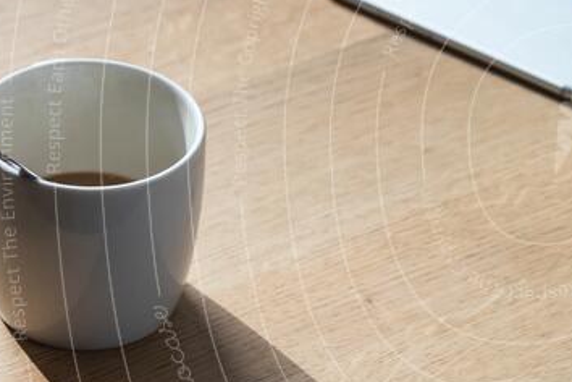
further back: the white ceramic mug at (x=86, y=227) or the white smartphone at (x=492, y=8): The white smartphone.
